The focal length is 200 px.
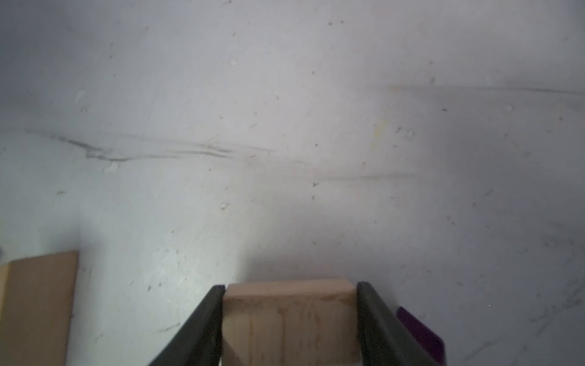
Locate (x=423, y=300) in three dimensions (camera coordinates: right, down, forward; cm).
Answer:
(6.8, 5.7, 10.4)

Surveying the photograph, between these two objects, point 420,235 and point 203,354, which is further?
point 420,235

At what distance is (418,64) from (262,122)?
0.097 meters

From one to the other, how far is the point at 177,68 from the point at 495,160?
7.60 inches

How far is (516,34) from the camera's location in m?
0.119

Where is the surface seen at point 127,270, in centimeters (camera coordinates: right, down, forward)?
(-9.2, 4.8, 11.6)

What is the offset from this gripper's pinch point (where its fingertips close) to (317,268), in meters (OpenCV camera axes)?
(0.014, -0.006, 0.015)

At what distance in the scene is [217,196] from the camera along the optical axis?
118 mm

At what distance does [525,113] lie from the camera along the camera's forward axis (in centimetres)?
11.2

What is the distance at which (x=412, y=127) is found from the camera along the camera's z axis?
11.5 centimetres

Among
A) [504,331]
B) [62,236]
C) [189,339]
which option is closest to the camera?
[189,339]

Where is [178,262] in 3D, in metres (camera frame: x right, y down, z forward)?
(-0.062, 0.043, 0.115)

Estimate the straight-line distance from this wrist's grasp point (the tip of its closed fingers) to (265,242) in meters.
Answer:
0.029

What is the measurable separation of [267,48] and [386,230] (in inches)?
4.84

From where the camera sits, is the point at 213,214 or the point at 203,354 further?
the point at 213,214

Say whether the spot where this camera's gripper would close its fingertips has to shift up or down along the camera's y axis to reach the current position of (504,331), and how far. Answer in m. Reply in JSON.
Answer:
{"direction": "down", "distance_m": 0.018}

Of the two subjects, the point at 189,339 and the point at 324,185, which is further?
the point at 324,185

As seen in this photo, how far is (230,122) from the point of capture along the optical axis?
0.405 ft

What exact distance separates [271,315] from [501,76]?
0.169 metres

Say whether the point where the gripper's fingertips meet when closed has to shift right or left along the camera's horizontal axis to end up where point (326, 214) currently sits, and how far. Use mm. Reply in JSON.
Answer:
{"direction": "right", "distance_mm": 20}

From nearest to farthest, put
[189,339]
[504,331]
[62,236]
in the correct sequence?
[189,339] → [504,331] → [62,236]

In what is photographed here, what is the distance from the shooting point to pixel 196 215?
0.118 m

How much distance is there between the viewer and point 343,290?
0.085 m

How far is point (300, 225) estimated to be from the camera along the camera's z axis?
11.3cm

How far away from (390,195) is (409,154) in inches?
0.95

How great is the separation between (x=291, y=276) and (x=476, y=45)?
0.164 meters

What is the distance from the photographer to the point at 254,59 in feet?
0.421
